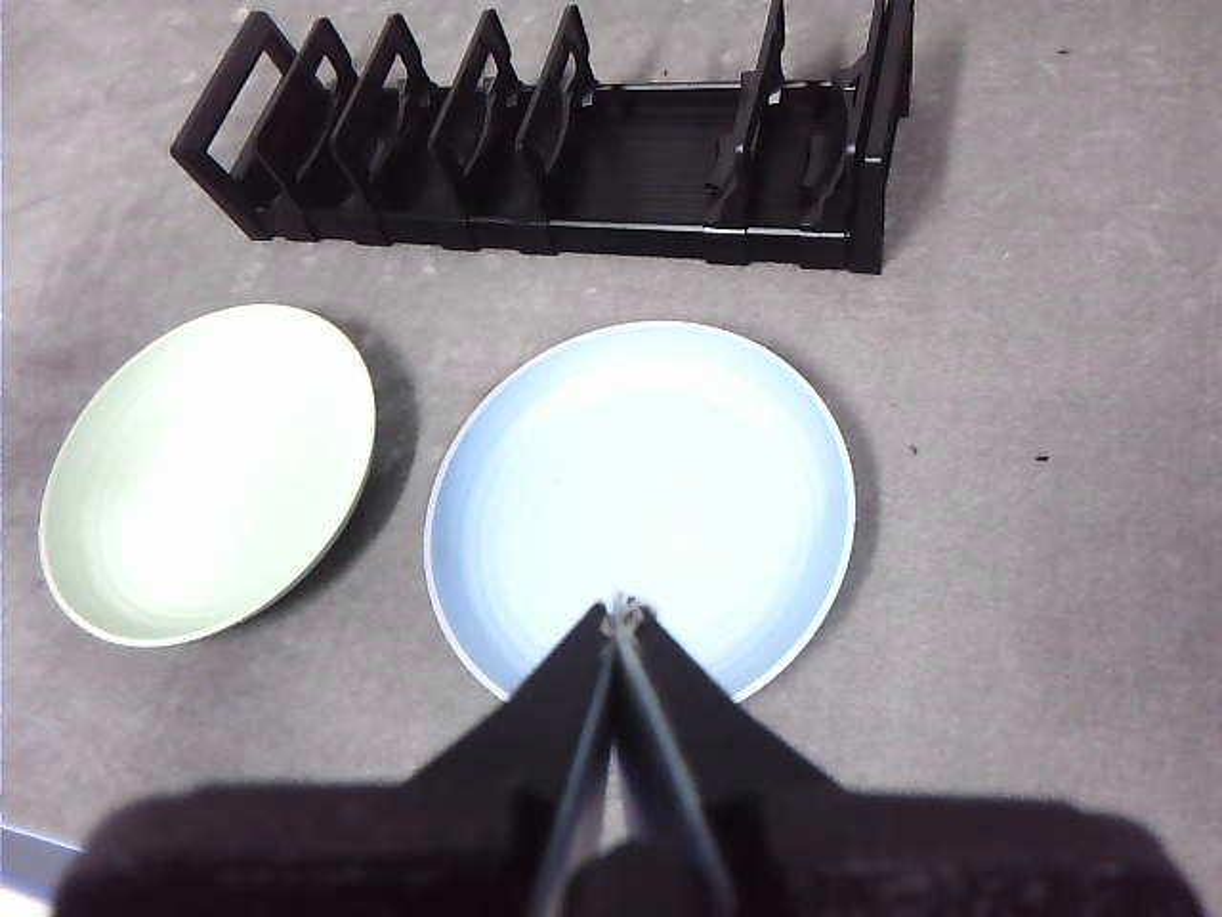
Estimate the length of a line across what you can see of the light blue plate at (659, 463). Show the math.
Real size ≈ 20.2 cm
Edge pixels: (428, 510), (854, 510)
Size in the image = 854 - 428 = 426 px
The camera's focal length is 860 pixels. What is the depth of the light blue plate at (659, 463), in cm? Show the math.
Depth = focal length · real size / size in the image = 860 · 20.2 / 426 = 40.8 cm
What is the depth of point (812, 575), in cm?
37.7
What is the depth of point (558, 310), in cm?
48.0
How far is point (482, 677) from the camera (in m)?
0.383
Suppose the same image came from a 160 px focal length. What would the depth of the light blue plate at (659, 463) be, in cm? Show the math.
Depth = focal length · real size / size in the image = 160 · 20.2 / 426 = 7.6 cm
